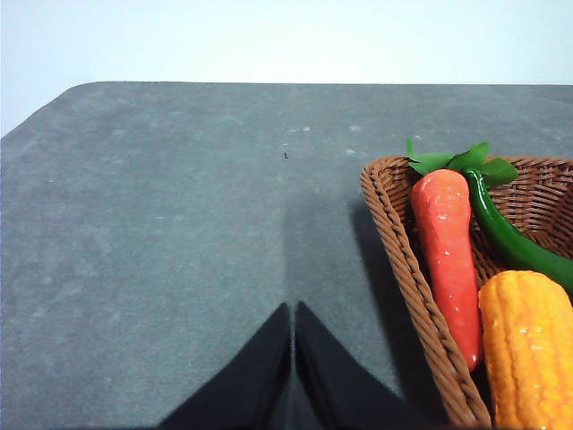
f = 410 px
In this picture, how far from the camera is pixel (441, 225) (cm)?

27.1 cm

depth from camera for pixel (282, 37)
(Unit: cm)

67.1 cm

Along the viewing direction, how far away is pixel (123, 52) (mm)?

670 mm

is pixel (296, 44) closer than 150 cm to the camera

Yes

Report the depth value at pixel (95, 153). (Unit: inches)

18.5 in

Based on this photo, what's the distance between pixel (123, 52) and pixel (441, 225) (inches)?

24.2 in

